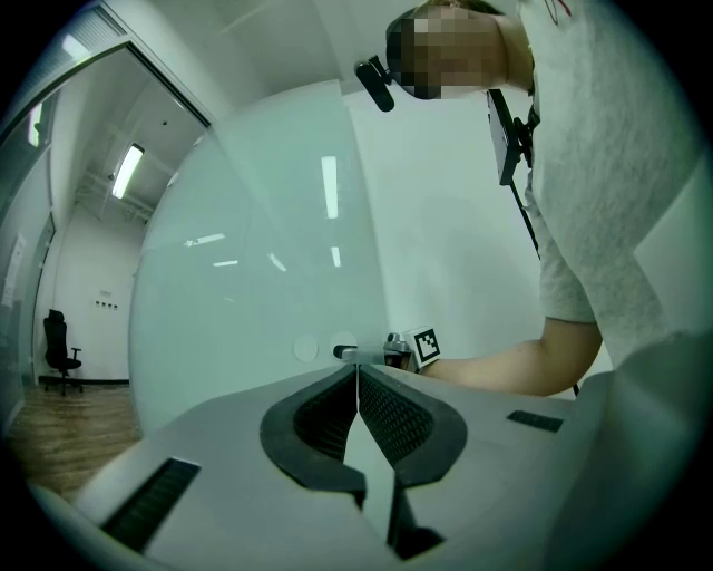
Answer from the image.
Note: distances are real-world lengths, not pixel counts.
what is distance between the spot at pixel (496, 225) and the spot at pixel (275, 291) approximately 754 mm
Find the depth of the spot at pixel (406, 305). approximately 460 mm
depth from camera for the spot at pixel (275, 291) approximately 528 mm
Estimate the distance from the camera to the spot at pixel (488, 195). approximately 450 mm
does the spot at pixel (361, 311) exceed 1000 mm in distance from the camera
True or false? false
How long would a straight line from the spot at pixel (488, 195) to the spot at pixel (457, 274) be? approximately 324 mm
The spot at pixel (342, 215) vs the spot at pixel (457, 274): how much deeper into the scene is the first? approximately 112 mm
